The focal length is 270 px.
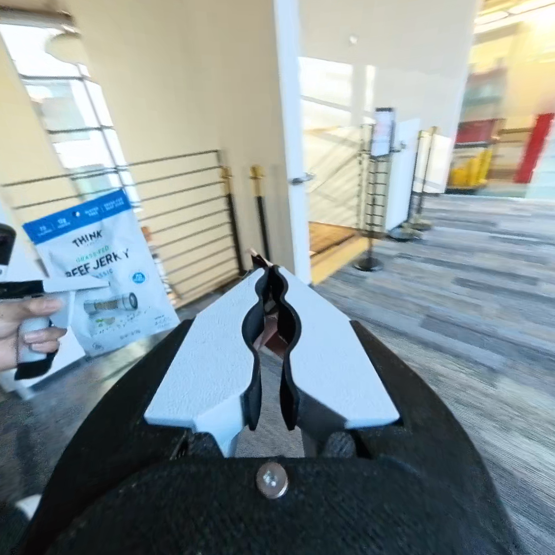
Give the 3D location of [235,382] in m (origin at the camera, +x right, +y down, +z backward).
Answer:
(-0.012, 0.029, -0.071)

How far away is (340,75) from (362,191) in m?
2.671

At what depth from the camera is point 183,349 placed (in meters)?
0.081

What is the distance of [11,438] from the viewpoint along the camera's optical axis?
1.270 metres

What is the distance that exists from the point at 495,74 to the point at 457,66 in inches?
16.86

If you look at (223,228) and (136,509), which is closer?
(136,509)

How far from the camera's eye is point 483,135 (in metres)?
3.760

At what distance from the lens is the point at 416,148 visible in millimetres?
2580

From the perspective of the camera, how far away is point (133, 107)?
277.8 cm

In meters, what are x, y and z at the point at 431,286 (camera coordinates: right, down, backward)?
(1.178, 0.075, -2.100)

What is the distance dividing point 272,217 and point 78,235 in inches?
67.74

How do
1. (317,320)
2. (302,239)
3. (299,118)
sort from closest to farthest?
(317,320) → (299,118) → (302,239)

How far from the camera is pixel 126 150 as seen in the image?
3.295 meters

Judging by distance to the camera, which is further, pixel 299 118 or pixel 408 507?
pixel 299 118

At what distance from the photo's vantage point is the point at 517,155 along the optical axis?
4.244 meters

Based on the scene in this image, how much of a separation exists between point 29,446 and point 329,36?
5.778 metres

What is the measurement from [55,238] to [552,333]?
2217mm

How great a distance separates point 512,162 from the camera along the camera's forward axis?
434.9cm

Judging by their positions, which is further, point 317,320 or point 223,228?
point 223,228

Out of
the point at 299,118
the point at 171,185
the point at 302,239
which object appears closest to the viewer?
the point at 299,118

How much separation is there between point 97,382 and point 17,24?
191.60 inches

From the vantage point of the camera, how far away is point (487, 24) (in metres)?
3.263

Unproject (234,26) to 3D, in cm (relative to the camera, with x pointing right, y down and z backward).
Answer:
(-24.5, -140.5, -159.7)
